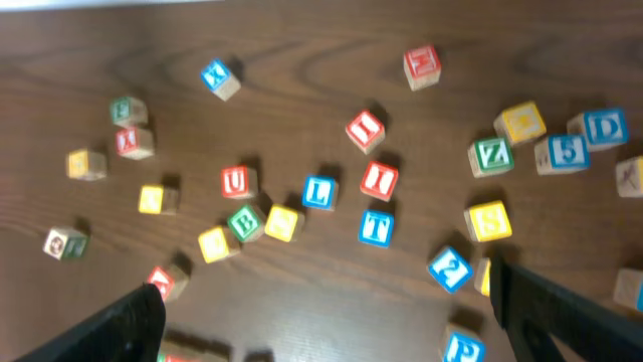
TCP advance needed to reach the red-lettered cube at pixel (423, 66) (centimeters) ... 27.6
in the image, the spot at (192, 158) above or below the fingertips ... above
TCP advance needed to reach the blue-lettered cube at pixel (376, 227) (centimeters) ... 20.0
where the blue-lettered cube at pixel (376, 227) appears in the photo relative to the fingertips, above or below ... above
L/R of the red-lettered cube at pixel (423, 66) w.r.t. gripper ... right
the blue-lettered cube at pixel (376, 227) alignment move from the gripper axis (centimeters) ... right by 5.5; down by 10.4
